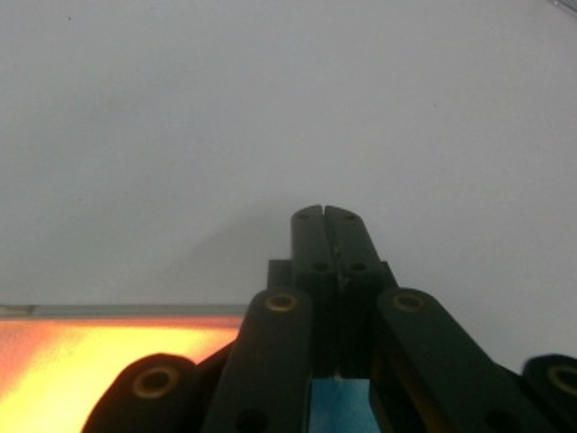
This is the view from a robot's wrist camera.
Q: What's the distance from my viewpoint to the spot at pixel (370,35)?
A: 164 mm
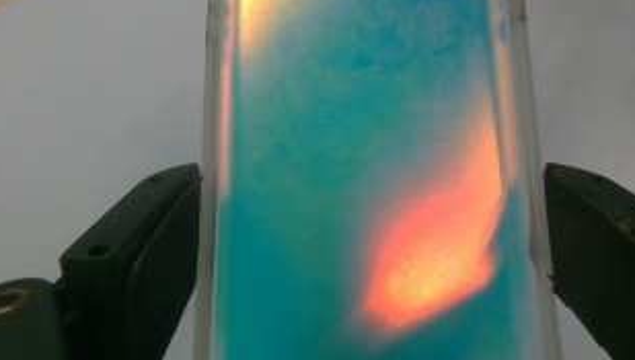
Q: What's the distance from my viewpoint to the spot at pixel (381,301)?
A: 86 mm
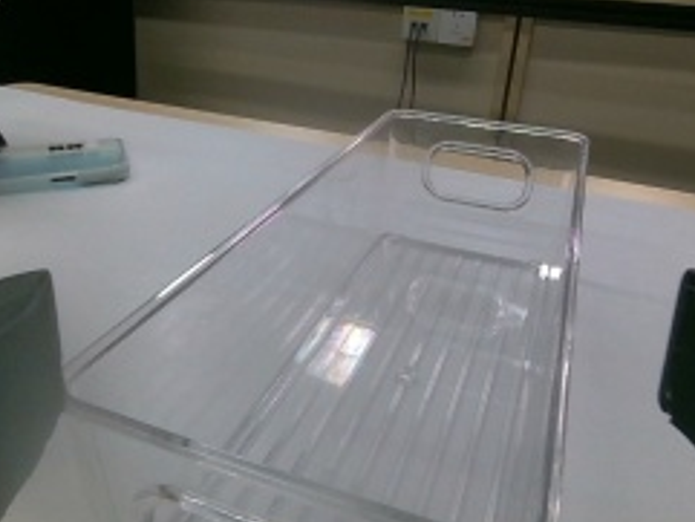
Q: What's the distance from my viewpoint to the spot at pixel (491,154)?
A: 330 mm
